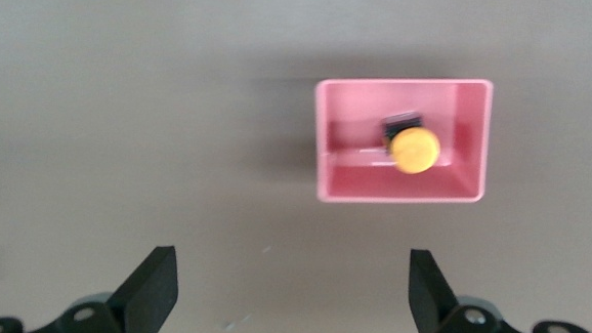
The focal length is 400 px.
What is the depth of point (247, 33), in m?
0.396
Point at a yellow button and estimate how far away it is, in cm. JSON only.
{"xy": [415, 149], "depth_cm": 33.1}
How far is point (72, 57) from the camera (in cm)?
40.7
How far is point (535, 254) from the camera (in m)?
0.433
